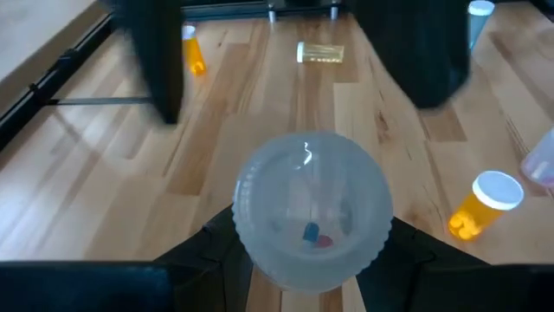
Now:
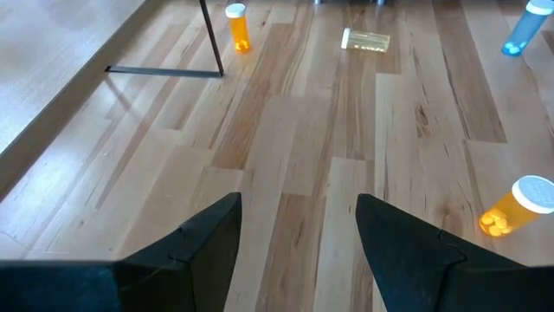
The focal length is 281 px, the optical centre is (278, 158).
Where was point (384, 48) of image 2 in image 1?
[340, 59]
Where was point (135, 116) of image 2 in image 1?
[85, 148]
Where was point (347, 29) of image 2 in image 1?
[301, 43]
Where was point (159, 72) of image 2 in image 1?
[111, 101]
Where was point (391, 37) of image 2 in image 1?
[346, 48]
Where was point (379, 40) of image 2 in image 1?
[334, 51]
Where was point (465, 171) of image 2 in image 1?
[429, 173]
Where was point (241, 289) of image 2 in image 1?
out of view
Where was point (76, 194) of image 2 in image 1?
[11, 241]
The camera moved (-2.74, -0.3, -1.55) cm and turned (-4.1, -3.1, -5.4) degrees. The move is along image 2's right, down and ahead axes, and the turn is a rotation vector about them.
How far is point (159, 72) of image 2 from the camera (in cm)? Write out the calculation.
In image 1: (111, 101)
Lens distortion: small
Corrected for the turn = (111, 101) rotated by (4.1, 3.1, 5.4) degrees = (135, 67)
Shift in x = 135 - 159 = -24 px
Pixels from centre = 135 - 278 = -143 px
Depth = (focal length * move right - pixels from centre * move ahead) / shift = (281 * (-2.74) - (-143) * (-1.55)) / (-24) = (-769.94 - 221.65) / (-24) = -991.59 / (-24) = 41.3 cm
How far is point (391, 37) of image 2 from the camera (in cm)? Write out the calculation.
In image 1: (346, 48)
Lens distortion: small
Corrected for the turn = (346, 48) rotated by (4.1, 3.1, 5.4) degrees = (376, 30)
Shift in x = 376 - 391 = -15 px
Pixels from centre = 376 - 278 = 98 px
Depth = (focal length * move right - pixels from centre * move ahead) / shift = (281 * (-2.74) - 98 * (-1.55)) / (-15) = (-769.94 - (-151.9)) / (-15) = -618.04 / (-15) = 41.2 cm
